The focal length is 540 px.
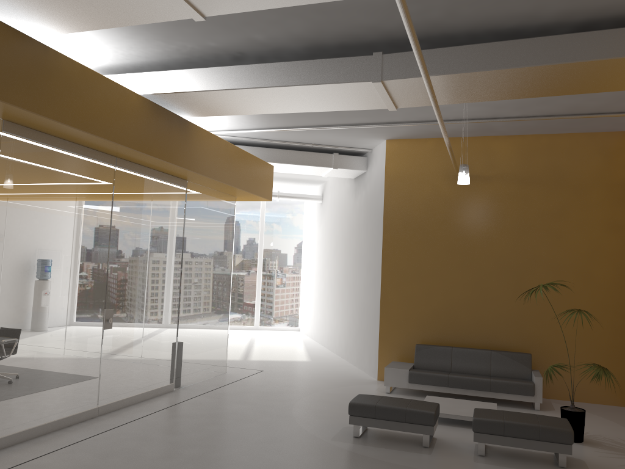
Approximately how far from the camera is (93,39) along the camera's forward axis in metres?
6.31

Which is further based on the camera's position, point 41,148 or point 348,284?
point 348,284

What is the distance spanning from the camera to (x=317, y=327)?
1518 cm

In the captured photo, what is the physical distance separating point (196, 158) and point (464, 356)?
544cm

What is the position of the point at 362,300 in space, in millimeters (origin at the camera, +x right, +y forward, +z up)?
(1036, 11137, -1350)

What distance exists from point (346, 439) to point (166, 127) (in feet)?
14.9

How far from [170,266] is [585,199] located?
689 centimetres

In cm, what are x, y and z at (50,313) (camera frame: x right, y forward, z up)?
(-291, 602, -88)

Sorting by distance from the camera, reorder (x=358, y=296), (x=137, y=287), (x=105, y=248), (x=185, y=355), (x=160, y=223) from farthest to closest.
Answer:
(x=358, y=296) → (x=185, y=355) → (x=160, y=223) → (x=137, y=287) → (x=105, y=248)

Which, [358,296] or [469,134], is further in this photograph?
[358,296]

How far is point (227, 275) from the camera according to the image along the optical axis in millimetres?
9975

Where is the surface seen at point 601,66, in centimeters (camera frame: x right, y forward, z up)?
(285, 534, 166)

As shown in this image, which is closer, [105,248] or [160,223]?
[105,248]

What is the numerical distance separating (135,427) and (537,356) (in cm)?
650

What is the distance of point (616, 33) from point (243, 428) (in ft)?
19.1

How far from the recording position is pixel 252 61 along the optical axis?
22.2 feet

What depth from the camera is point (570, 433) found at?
5.61 metres

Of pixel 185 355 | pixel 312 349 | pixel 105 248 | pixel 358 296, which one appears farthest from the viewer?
pixel 312 349

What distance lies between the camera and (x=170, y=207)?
26.9ft

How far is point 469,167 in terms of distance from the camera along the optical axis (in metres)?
9.75

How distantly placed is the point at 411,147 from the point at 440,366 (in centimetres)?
398

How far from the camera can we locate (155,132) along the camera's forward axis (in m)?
6.95

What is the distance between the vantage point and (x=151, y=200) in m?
7.73
